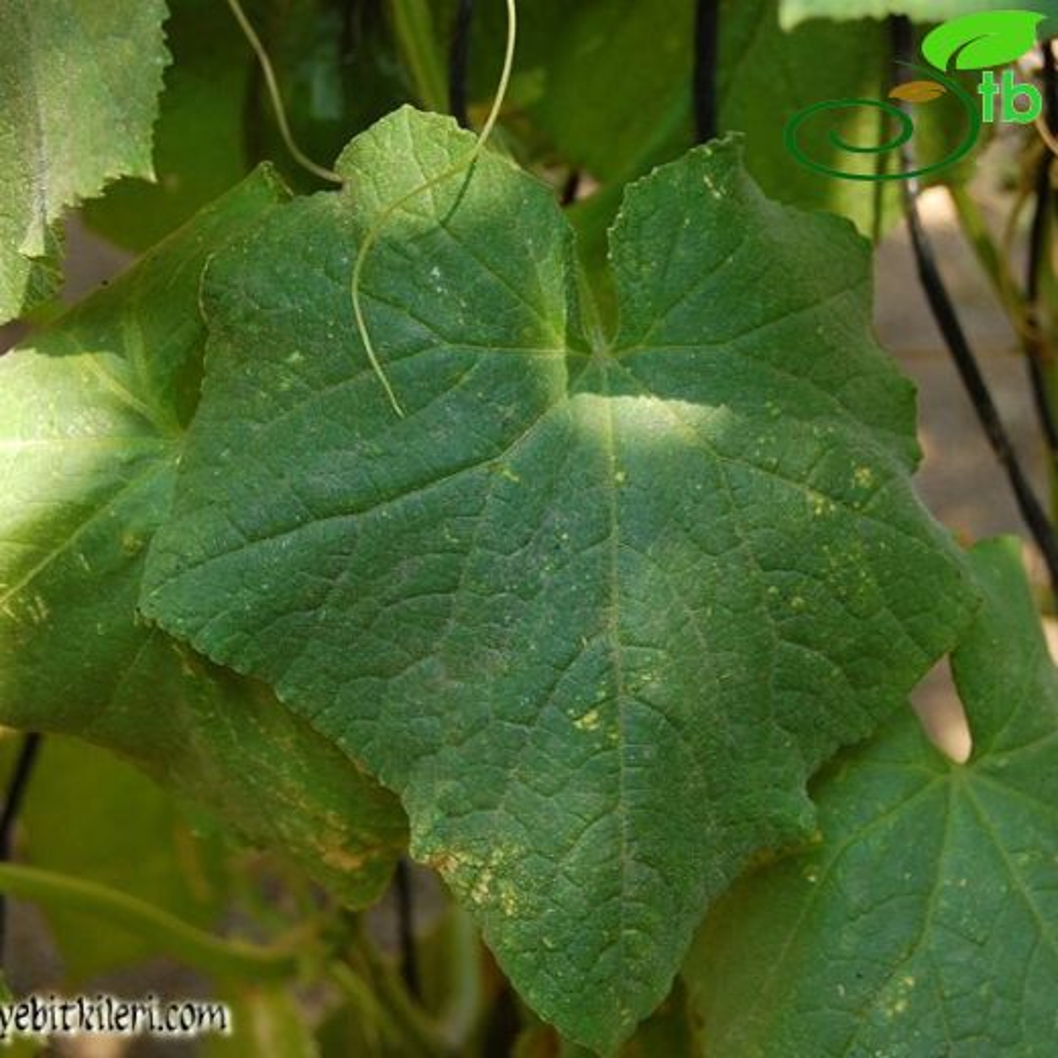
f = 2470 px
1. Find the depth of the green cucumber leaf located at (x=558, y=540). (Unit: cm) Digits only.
42.9
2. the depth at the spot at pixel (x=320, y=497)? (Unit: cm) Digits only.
43.1
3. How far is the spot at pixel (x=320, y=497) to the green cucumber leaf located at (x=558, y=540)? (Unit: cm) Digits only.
4.2
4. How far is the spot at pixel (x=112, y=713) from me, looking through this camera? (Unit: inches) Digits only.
18.4
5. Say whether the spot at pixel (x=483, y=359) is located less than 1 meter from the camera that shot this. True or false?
True.
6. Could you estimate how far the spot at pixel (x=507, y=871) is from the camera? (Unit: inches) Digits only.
16.7
